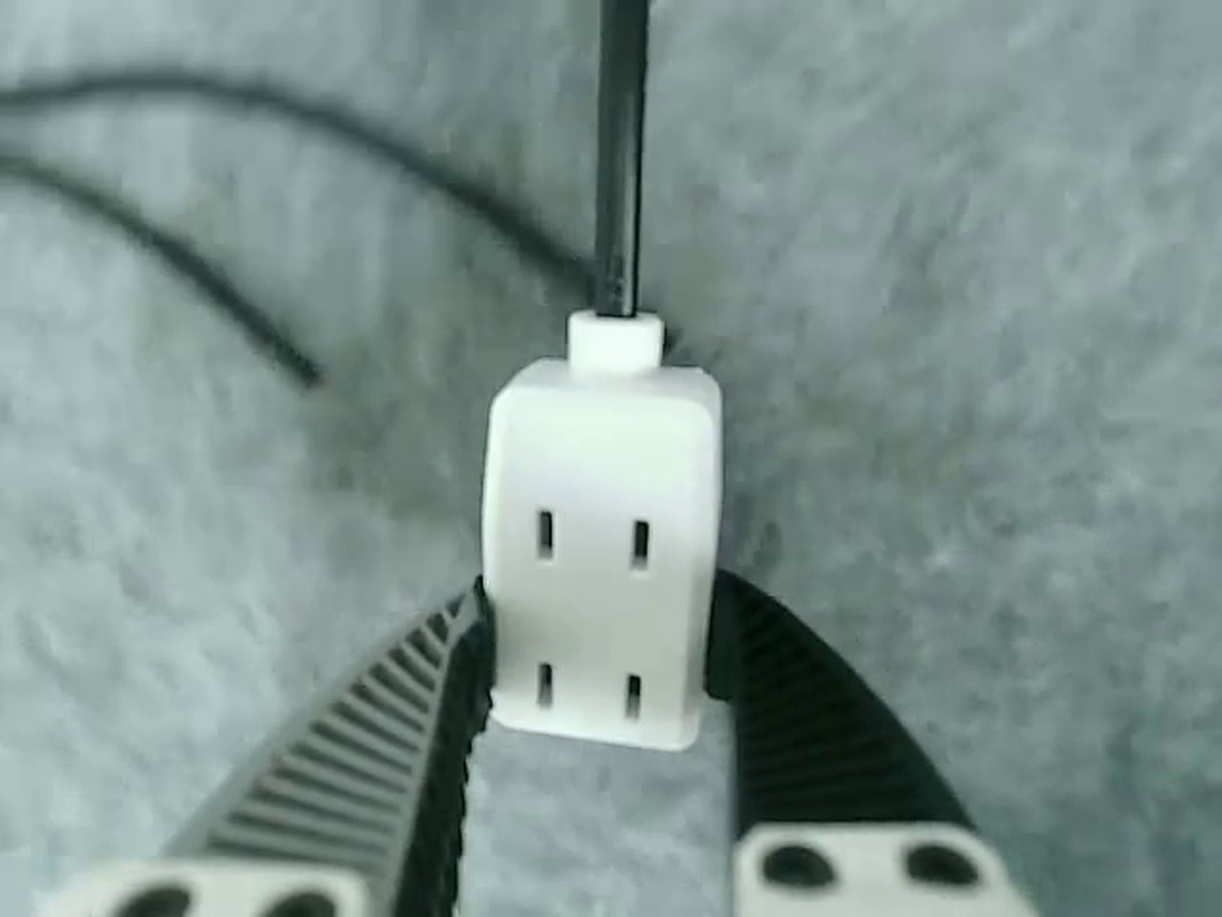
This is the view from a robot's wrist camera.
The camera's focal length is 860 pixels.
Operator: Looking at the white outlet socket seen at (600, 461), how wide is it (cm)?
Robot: Maybe 3.0 cm.
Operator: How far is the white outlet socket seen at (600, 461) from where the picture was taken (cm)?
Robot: Estimated at 10.5 cm.
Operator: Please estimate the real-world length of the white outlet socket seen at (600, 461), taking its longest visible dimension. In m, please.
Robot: Somewhere around 0.056 m.
